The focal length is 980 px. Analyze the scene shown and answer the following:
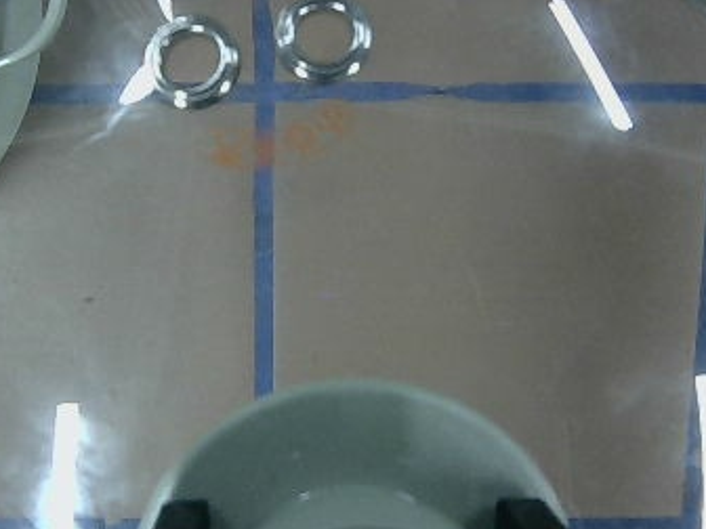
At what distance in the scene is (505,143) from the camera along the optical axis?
1.587 feet

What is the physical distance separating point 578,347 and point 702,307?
0.213 ft

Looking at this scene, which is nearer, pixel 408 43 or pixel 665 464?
pixel 408 43

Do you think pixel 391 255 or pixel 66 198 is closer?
pixel 66 198

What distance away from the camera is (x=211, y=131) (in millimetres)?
463

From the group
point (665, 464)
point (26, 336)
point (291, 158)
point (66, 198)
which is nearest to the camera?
point (66, 198)

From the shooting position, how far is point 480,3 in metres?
0.421

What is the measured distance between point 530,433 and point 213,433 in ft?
1.308

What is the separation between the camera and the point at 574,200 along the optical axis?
499mm

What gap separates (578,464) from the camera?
0.547 m

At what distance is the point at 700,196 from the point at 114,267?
0.290 metres

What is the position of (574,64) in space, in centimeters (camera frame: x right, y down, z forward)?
(10.2, -9.3, 45.5)

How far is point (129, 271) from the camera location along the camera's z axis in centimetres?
43.8

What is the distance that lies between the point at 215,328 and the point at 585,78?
21.4 centimetres

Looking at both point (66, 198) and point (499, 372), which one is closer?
point (66, 198)

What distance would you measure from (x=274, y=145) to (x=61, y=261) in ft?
0.389

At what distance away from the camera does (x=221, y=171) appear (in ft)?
1.549

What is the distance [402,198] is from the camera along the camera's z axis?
0.493 meters

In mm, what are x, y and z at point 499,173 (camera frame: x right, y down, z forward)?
(72, -46, 491)

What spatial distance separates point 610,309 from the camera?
517mm

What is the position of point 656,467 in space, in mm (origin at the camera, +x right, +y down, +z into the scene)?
(165, 110, 555)

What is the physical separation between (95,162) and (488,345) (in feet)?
0.743

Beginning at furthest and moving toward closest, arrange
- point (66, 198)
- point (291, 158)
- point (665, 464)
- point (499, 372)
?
1. point (665, 464)
2. point (499, 372)
3. point (291, 158)
4. point (66, 198)
